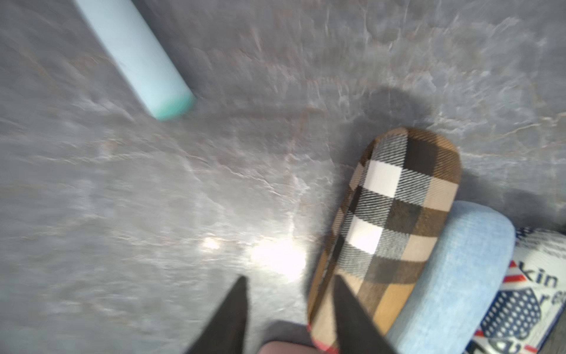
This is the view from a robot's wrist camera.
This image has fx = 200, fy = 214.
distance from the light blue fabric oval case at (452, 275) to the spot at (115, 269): 24 centimeters
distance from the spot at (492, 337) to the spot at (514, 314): 2 centimeters
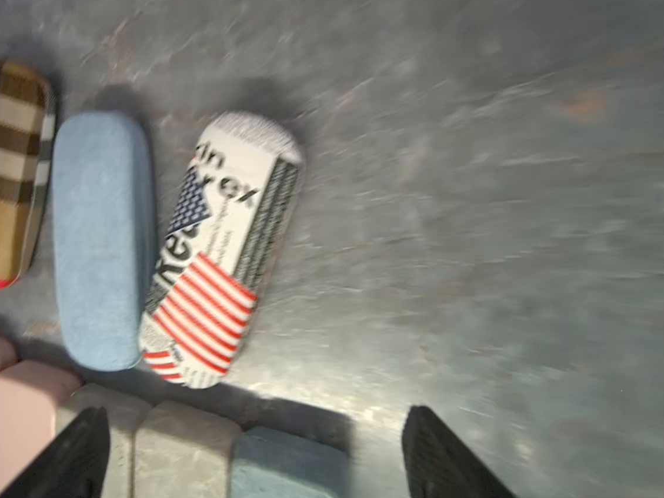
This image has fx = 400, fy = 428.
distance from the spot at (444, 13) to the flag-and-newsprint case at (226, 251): 16 centimeters
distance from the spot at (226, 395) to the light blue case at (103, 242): 13 centimeters
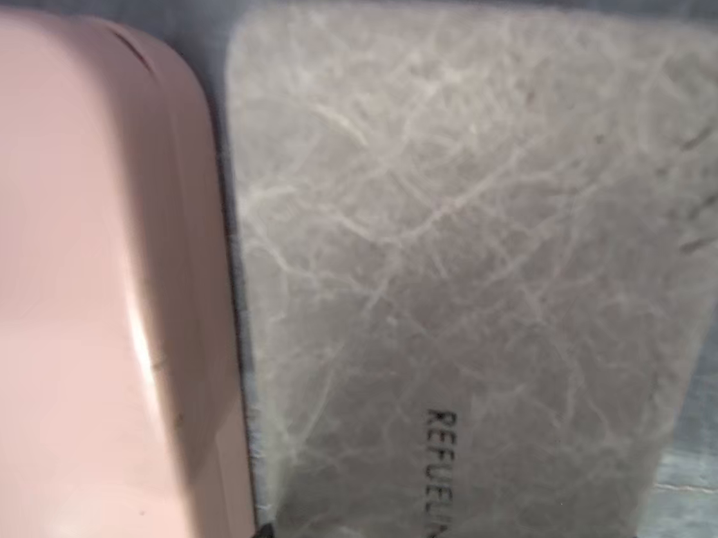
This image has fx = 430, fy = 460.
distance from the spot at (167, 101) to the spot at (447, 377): 8 centimeters
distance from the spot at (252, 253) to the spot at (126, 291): 4 centimeters
